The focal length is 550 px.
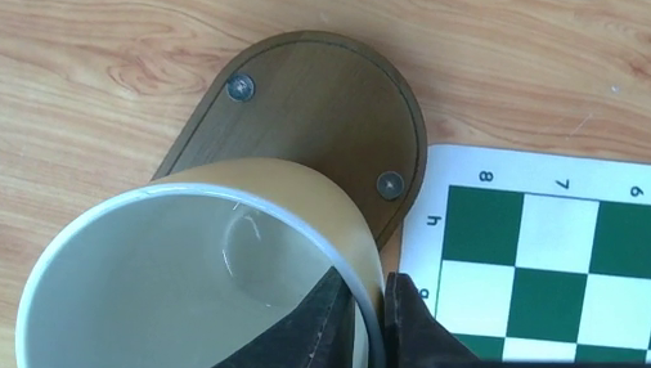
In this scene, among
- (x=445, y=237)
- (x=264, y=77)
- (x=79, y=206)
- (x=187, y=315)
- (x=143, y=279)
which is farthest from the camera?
(x=79, y=206)

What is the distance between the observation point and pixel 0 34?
0.28 metres

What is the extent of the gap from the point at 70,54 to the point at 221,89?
84 millimetres

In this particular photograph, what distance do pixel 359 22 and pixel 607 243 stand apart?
0.16 meters

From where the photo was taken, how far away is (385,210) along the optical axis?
0.24m

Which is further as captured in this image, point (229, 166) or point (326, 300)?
point (229, 166)

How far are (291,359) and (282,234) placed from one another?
13.7cm

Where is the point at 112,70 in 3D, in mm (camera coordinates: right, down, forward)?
(-98, -53, 275)

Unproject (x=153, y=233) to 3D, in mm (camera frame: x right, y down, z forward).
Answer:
(-48, 14, 163)

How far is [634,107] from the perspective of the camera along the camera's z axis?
0.25 metres

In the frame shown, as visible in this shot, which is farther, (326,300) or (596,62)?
(596,62)

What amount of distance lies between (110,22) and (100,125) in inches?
1.88

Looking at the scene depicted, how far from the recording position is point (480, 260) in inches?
10.39

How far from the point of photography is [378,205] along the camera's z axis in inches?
9.54

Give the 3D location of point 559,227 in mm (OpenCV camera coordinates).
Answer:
(114, 21, 258)

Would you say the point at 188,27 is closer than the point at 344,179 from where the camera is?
No

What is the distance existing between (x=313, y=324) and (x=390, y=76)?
15.5cm

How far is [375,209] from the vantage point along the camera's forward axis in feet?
0.80

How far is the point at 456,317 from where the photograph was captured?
26.8 centimetres

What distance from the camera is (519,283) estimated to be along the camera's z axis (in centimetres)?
26.3

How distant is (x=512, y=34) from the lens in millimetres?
252

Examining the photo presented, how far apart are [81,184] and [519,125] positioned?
21.3 cm

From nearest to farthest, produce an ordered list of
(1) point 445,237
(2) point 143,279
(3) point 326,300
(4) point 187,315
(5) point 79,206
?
(3) point 326,300 → (2) point 143,279 → (4) point 187,315 → (1) point 445,237 → (5) point 79,206
